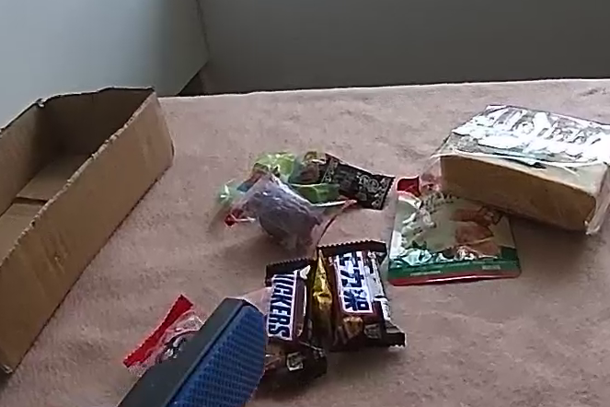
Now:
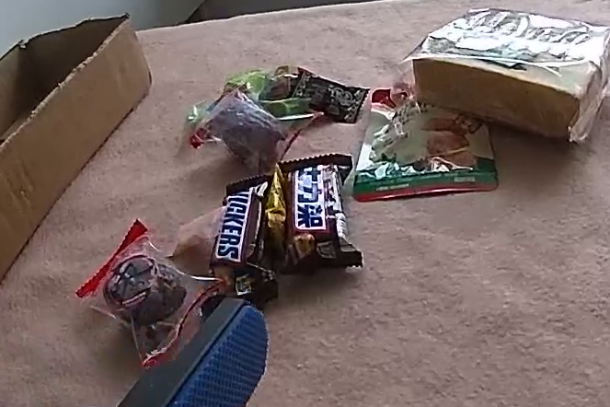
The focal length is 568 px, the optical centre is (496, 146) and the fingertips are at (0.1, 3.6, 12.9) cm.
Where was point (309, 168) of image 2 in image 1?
[348, 253]
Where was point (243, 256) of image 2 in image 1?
[294, 335]
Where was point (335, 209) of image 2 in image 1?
[379, 294]
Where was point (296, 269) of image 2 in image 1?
[344, 348]
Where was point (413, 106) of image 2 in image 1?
[439, 197]
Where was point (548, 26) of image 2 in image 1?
[563, 126]
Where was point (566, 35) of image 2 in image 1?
[579, 135]
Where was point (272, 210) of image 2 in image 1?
[321, 293]
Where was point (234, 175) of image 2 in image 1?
[271, 255]
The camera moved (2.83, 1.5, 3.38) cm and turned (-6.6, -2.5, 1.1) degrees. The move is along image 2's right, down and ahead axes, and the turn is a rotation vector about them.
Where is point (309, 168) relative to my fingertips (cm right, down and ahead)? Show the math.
Same point in image 1: (348, 253)
Lens distortion: small
Corrected for the turn = (348, 253) rotated by (6.6, 2.5, -1.1) degrees = (378, 188)
Disparity in x = 378 - 309 = 69 px
Pixels from centre = 378 - 496 = -118 px
Depth = (focal length * move right - pixels from centre * move ahead) / disparity = (568 * 2.83 - (-118) * 3.38) / 69 = (1607.44 - (-398.84)) / 69 = 2006.28 / 69 = 29.1 cm
Right of the camera ~ -10.0 cm
Down from the camera ~ 1.2 cm
From the fingertips = (right, down, depth) - fingertips = (-10.0, 1.2, 29.1) - (0.1, 3.6, 12.9) = (-10.1, -2.4, 16.2) cm
Is that point where the fingertips would close? no
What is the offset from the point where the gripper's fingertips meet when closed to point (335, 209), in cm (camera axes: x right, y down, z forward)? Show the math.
Same point in image 1: (379, 294)
Lens distortion: small
Corrected for the turn = (379, 294) rotated by (6.6, 2.5, -1.1) degrees = (409, 227)
Disparity in x = 409 - 335 = 74 px
Pixels from centre = 409 - 496 = -87 px
Depth = (focal length * move right - pixels from centre * move ahead) / disparity = (568 * 2.83 - (-87) * 3.38) / 74 = (1607.44 - (-294.06)) / 74 = 1901.5 / 74 = 25.7 cm
Right of the camera ~ -7.5 cm
Down from the camera ~ 3.0 cm
From the fingertips = (right, down, depth) - fingertips = (-7.5, 3.0, 25.7) - (0.1, 3.6, 12.9) = (-7.6, -0.6, 12.8) cm
Is that point where the fingertips would close? no
